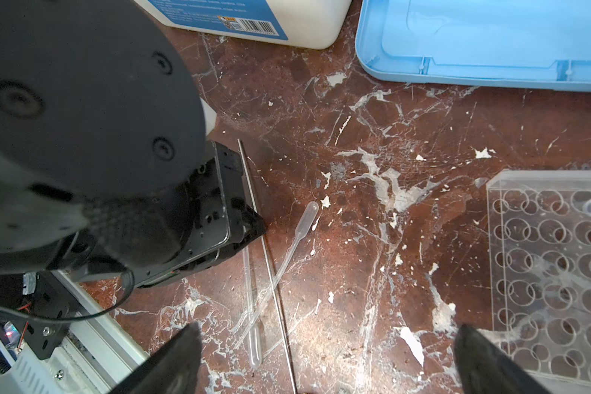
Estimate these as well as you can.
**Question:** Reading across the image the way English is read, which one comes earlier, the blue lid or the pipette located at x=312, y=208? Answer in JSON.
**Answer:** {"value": "the pipette"}

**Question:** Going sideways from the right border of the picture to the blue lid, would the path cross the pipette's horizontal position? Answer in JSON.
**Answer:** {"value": "no"}

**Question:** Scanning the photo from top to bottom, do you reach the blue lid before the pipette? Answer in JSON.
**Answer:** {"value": "yes"}

